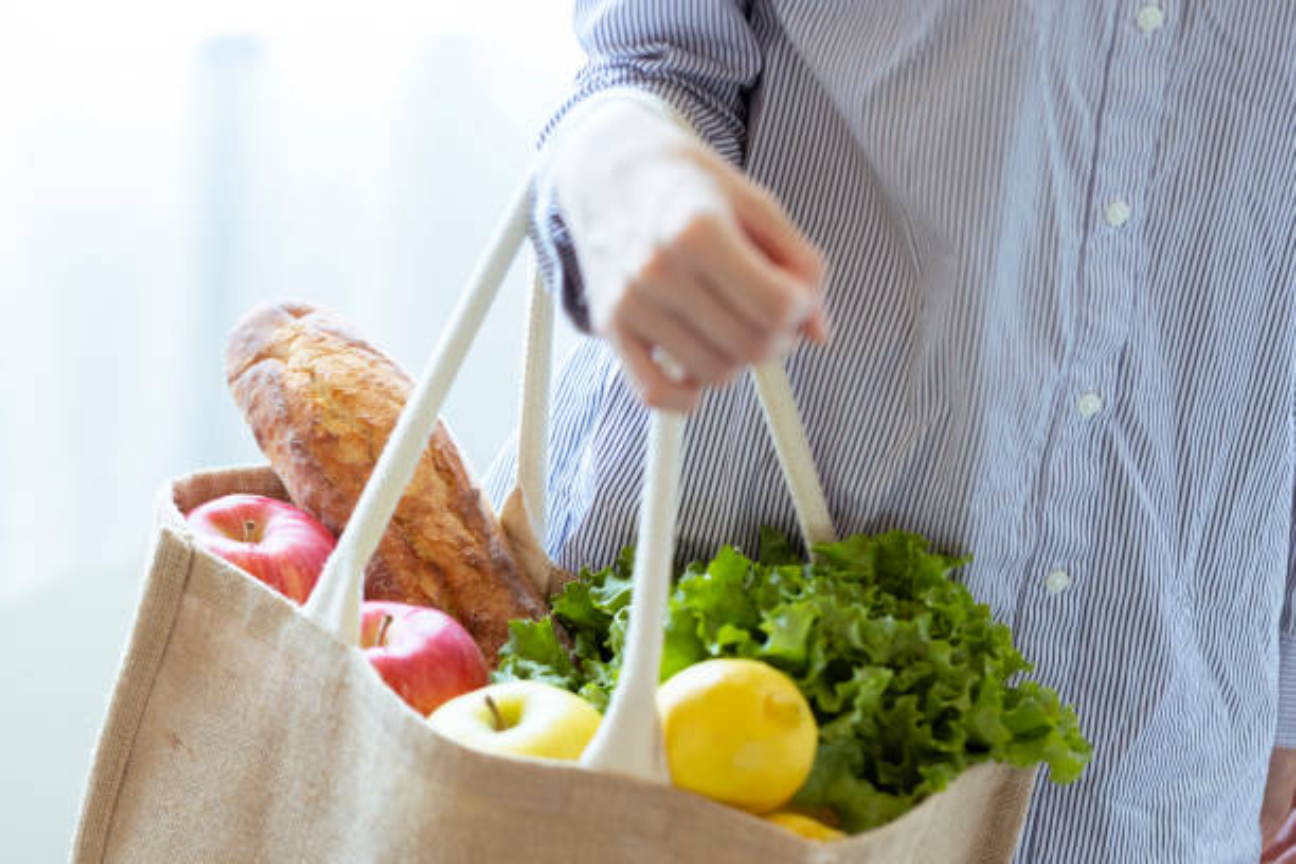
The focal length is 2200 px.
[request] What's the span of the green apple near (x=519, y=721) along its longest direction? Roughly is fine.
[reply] Around 7 centimetres
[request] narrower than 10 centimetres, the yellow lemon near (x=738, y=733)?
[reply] Yep
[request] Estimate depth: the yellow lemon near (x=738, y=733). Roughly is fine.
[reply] Around 91 centimetres
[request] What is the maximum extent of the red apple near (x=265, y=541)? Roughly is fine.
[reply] Around 7 centimetres
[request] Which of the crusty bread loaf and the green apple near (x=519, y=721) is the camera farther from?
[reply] The crusty bread loaf
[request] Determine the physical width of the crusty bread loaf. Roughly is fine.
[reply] Around 8 centimetres
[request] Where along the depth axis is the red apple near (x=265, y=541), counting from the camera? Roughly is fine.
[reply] Around 111 centimetres
